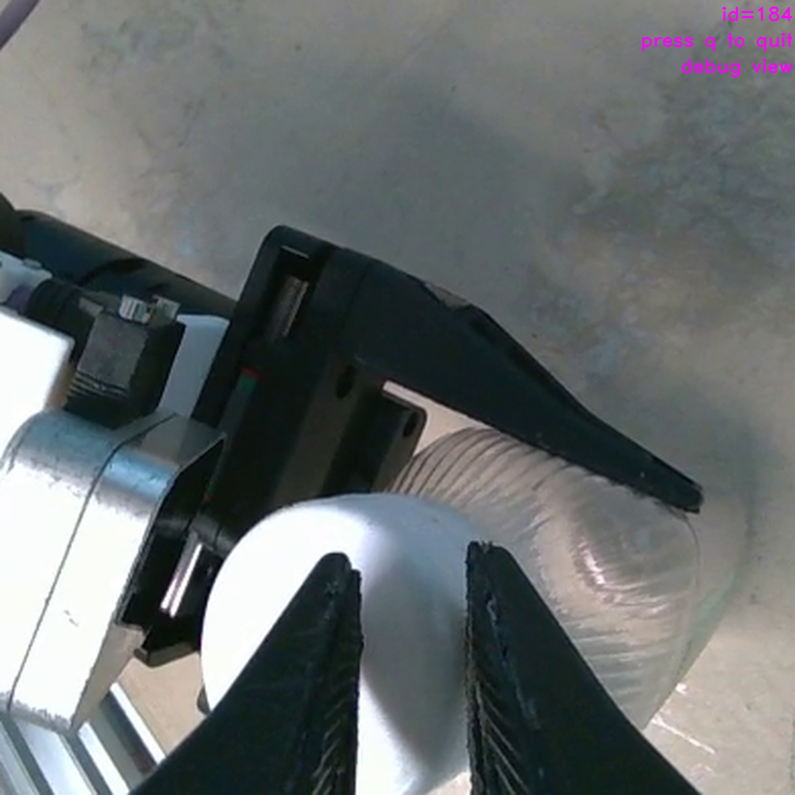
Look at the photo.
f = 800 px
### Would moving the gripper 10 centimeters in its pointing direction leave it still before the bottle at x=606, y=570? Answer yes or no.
no

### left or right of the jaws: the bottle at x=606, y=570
right

